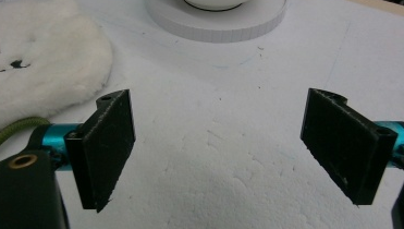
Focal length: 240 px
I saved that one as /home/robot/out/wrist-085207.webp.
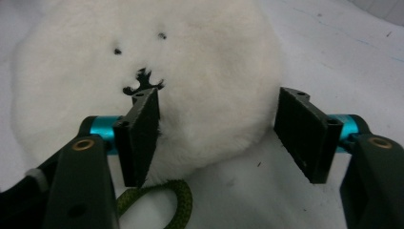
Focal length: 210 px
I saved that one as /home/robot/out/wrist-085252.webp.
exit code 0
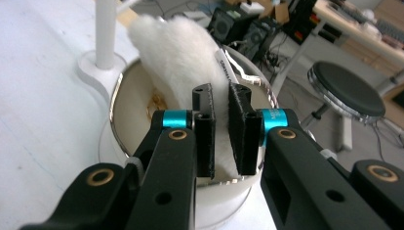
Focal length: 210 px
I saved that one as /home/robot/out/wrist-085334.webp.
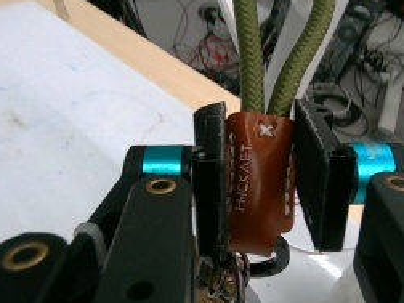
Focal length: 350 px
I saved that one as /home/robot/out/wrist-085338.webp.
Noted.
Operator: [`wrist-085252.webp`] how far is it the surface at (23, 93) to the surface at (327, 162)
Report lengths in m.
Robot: roughly 0.135 metres
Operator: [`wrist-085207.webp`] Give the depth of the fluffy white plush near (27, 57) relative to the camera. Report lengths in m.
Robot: I'd estimate 0.215 metres.
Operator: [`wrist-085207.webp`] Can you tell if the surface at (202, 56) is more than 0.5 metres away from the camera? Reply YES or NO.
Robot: NO
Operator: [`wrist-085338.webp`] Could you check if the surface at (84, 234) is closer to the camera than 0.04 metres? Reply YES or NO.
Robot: NO
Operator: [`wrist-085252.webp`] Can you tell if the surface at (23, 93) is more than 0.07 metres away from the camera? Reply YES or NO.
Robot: YES
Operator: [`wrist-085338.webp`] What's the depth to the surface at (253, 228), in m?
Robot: Approximately 0.103 metres.
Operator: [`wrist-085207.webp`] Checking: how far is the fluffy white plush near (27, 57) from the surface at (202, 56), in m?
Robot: Best guess: 0.162 metres.
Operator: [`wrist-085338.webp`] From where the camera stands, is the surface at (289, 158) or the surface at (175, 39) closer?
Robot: It's the surface at (289, 158).
